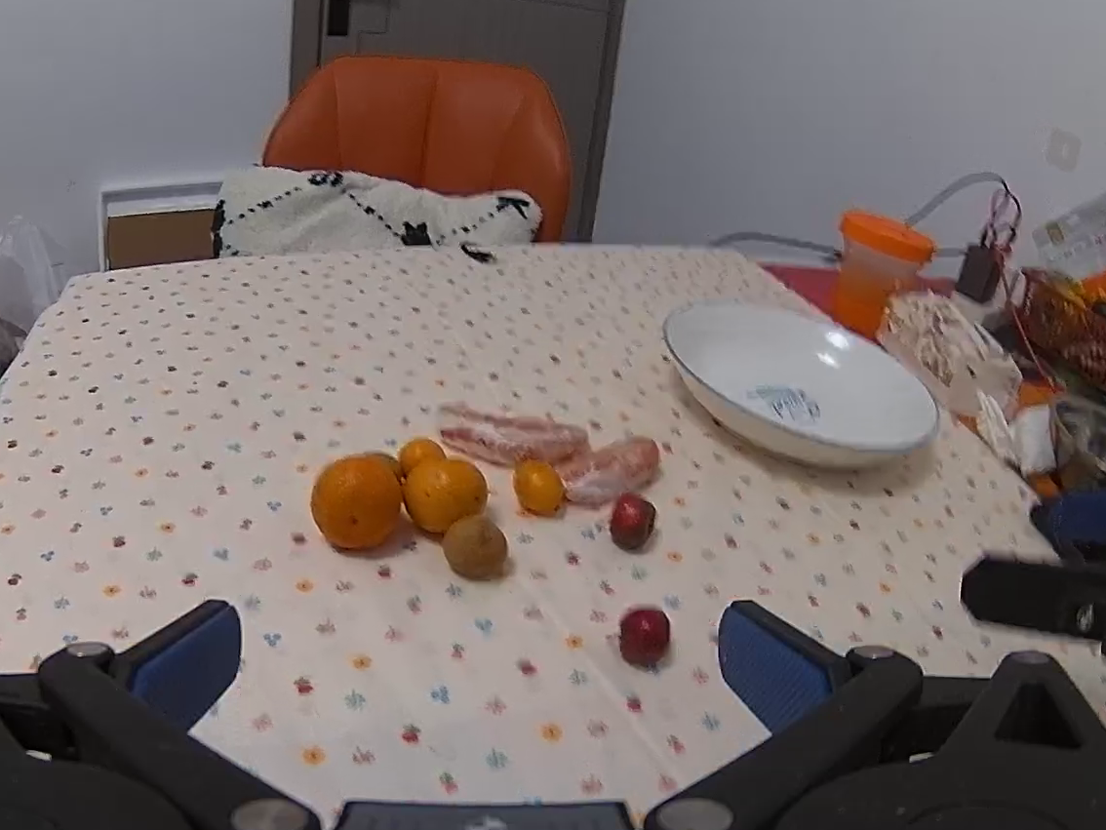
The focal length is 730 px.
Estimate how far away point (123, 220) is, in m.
1.537
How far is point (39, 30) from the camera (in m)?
1.291
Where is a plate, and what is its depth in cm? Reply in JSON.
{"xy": [808, 388], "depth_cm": 50.9}
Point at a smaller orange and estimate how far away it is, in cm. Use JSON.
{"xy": [536, 481], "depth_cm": 36.3}
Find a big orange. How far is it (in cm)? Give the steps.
Pixel: (357, 494)
Endpoints: (356, 455), (356, 548)
Size in pixels = 548 - 455 = 93 px
Actual size ≈ 4.1 cm
Distance from the camera = focal length · actual size / size in pixels = 730 · 4.1 / 93 = 32.2 cm
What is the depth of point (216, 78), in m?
1.528
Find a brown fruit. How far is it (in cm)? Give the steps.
Pixel: (477, 547)
Endpoints: (443, 547), (507, 547)
Size in pixels = 507 - 443 = 64 px
Actual size ≈ 2.8 cm
Distance from the camera = focal length · actual size / size in pixels = 730 · 2.8 / 64 = 31.9 cm
